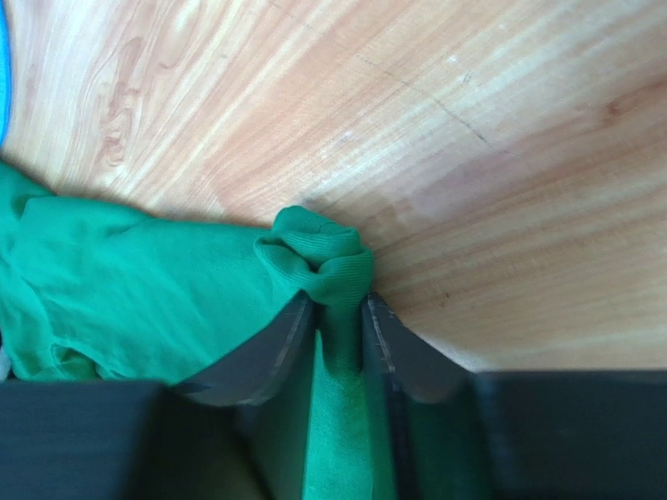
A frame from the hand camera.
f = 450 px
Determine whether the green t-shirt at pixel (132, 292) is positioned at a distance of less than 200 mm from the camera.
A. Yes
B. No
B
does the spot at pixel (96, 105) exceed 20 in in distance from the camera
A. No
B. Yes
A
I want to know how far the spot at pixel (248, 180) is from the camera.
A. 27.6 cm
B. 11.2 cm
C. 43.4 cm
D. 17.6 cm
D
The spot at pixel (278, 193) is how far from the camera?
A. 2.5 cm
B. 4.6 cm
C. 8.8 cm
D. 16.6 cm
D
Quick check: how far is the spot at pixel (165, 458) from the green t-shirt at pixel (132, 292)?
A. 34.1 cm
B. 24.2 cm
B
